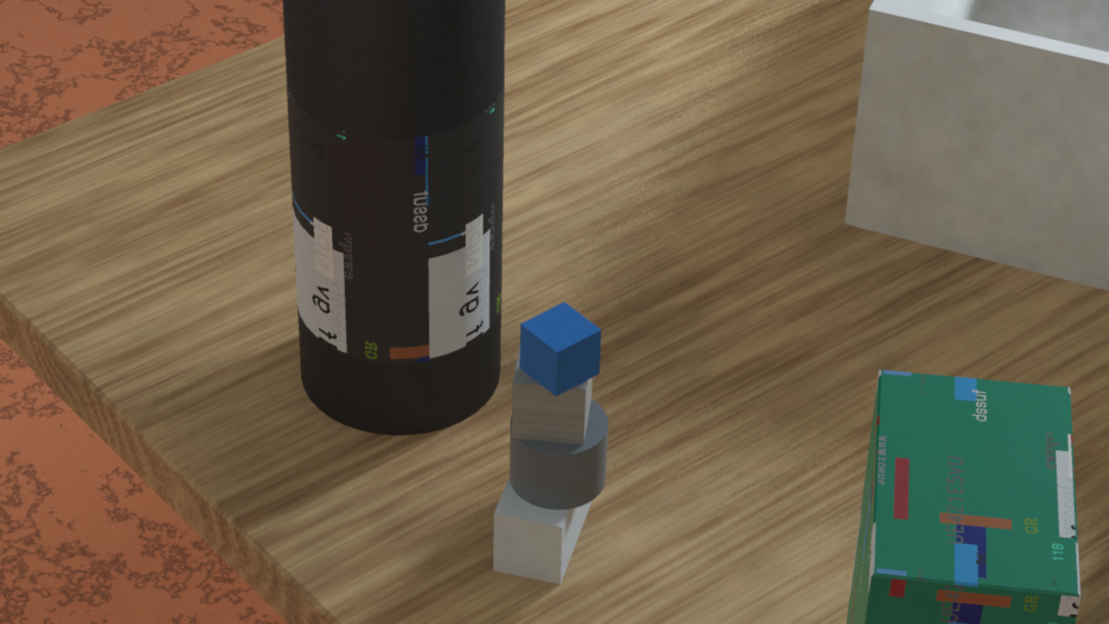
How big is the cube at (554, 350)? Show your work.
Actual size: about 3.6 cm
Edge pixels: (521, 368), (599, 328)
Size in the image = sqrt((599 - 521)^2 + (368 - 328)^2) = 88 px
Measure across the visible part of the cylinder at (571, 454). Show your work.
Actual size: about 3.8 cm
Edge pixels: (510, 454), (606, 454)
Size in the image = 606 - 510 = 96 px
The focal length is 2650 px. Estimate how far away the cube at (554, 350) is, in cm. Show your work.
Distance = focal length * actual size / size in the image = 2650 * 3.6 / 88 = 108.4 cm
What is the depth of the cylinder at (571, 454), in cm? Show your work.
Distance = focal length * actual size / size in the image = 2650 * 3.8 / 96 = 104.9 cm
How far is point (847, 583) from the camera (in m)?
1.069
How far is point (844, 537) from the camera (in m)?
1.090
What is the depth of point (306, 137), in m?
1.056
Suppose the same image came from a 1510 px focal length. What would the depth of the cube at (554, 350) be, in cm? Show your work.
Distance = focal length * actual size / size in the image = 1510 * 3.6 / 88 = 61.8 cm
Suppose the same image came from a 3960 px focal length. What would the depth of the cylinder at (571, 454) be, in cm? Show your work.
Distance = focal length * actual size / size in the image = 3960 * 3.8 / 96 = 156.8 cm
